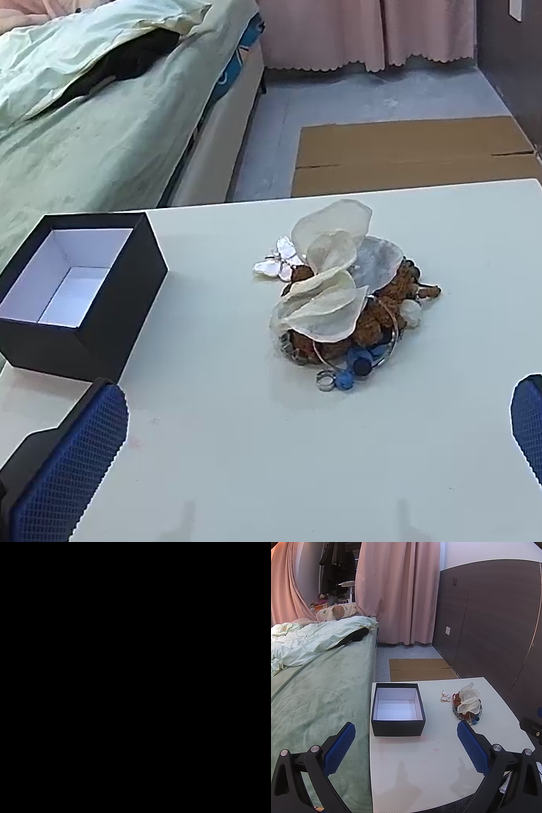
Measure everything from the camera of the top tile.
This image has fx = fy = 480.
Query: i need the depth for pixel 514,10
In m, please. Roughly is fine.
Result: About 1.13 m.
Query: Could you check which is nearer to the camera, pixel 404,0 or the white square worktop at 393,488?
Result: Should be the white square worktop at 393,488.
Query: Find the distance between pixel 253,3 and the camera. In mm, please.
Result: Pixel 253,3 sits about 1472 mm away.
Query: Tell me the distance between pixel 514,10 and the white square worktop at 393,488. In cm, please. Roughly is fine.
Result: ~142 cm
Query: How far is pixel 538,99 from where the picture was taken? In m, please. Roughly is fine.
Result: About 1.09 m.
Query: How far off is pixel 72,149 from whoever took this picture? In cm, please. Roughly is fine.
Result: 64 cm.
